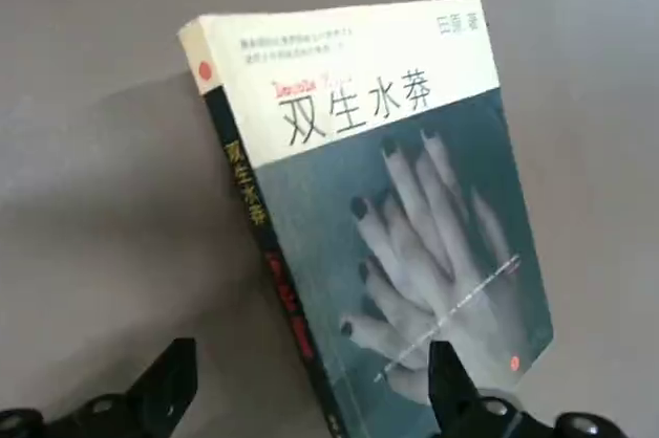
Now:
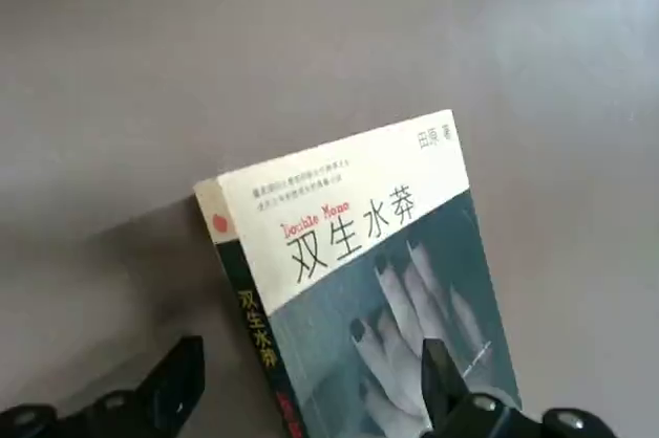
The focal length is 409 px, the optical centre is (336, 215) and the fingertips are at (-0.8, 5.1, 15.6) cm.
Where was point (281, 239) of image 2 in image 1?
[272, 97]
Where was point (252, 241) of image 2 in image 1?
[238, 92]
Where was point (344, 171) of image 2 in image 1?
[347, 40]
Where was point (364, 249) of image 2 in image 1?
[369, 127]
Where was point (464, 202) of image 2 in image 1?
[492, 101]
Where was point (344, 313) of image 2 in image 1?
[344, 188]
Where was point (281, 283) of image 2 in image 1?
[271, 141]
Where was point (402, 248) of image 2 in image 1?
[414, 135]
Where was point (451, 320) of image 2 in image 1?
[472, 222]
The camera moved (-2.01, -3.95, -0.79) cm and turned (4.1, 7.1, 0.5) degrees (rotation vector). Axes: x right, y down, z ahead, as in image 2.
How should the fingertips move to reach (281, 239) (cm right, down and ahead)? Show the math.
Match in image 1: (272, 97)
Lens distortion: small
Corrected for the turn = (272, 97) rotated by (-4.1, -7.1, -0.5) degrees = (219, 126)
Disparity in y = 126 − 239 = -113 px
Pixels from centre = 126 − 215 = -89 px
Depth = (focal length × move down − pixels from centre × move ahead) ÷ disparity = (409 × (-3.95) − (-89) × (-0.79)) ÷ (-113) = (-1615.55 − 70.31) ÷ (-113) = -1685.86 ÷ (-113) = 14.9 cm
Right of the camera = (x − centre x) × depth ÷ focal length = (281 − 336) × 14.9 ÷ 409 = -2.0 cm
Down from the camera = (y − centre y) × depth ÷ focal length = (239 − 215) × 14.9 ÷ 409 = 0.9 cm
Offset = (right, down, depth) − fingertips = (-2.0, 0.9, 14.9) − (-0.8, 5.1, 15.6) = (-1.2, -4.2, -0.7) cm
If I closed now, would that point be between the fingertips? no
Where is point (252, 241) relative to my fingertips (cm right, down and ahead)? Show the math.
Match in image 1: (238, 92)
Lens distortion: small
Corrected for the turn = (238, 92) rotated by (-4.1, -7.1, -0.5) degrees = (184, 120)
Disparity in y = 120 − 241 = -121 px
Pixels from centre = 120 − 215 = -95 px
Depth = (focal length × move down − pixels from centre × move ahead) ÷ disparity = (409 × (-3.95) − (-95) × (-0.79)) ÷ (-121) = (-1615.55 − 75.05) ÷ (-121) = -1690.6 ÷ (-121) = 14.0 cm
Right of the camera = (x − centre x) × depth ÷ focal length = (252 − 336) × 14.0 ÷ 409 = -2.9 cm
Down from the camera = (y − centre y) × depth ÷ focal length = (241 − 215) × 14.0 ÷ 409 = 0.9 cm
Offset = (right, down, depth) − fingertips = (-2.9, 0.9, 14.0) − (-0.8, 5.1, 15.6) = (-2.1, -4.2, -1.6) cm
If I closed now, would that point be between the fingertips? no
